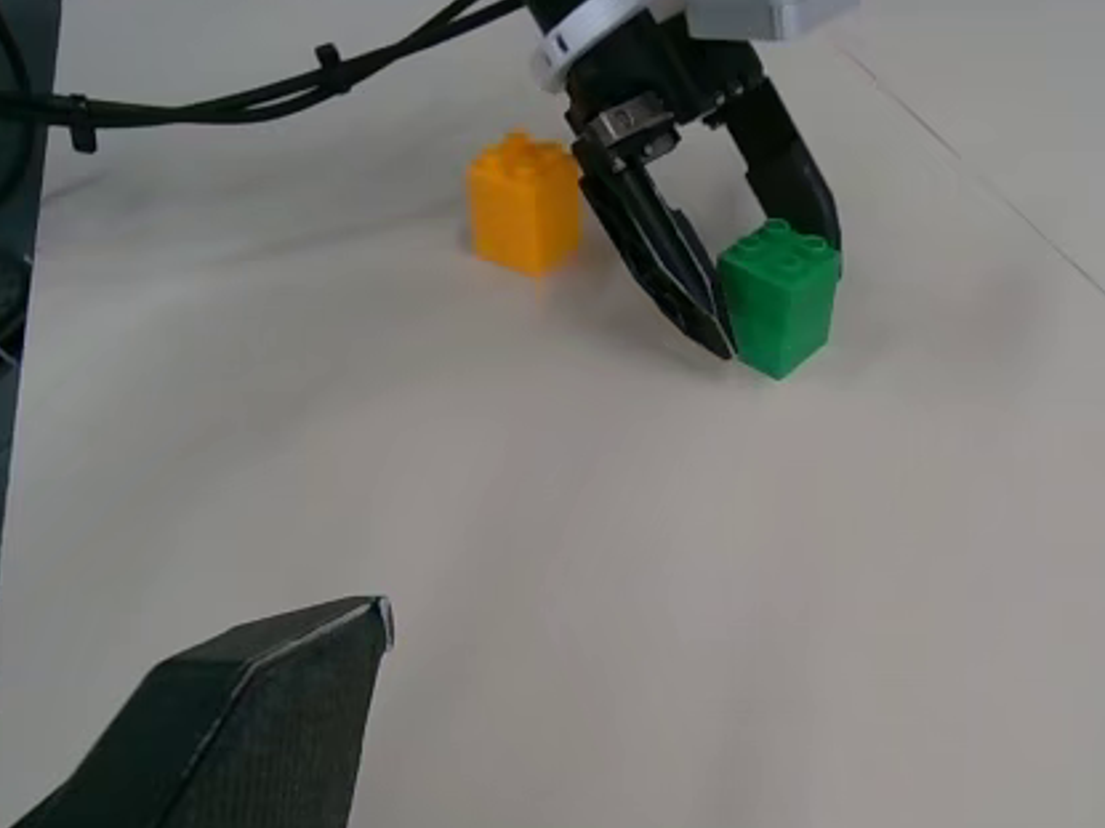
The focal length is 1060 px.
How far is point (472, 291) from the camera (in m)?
0.389
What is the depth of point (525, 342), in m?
0.370
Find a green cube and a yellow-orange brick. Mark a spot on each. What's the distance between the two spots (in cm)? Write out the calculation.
Green cube: at (778, 278), depth ≈ 33.3 cm
Yellow-orange brick: at (525, 201), depth ≈ 36.6 cm
Offset across the image ≈ 9.3 cm
Depth offset = 36.6 − 33.3 = 3.3 cm
Distance = √(offset across the image² + depth offset²) = √(9.3² + 3.3²) = 9.9 cm
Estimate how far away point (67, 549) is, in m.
0.298
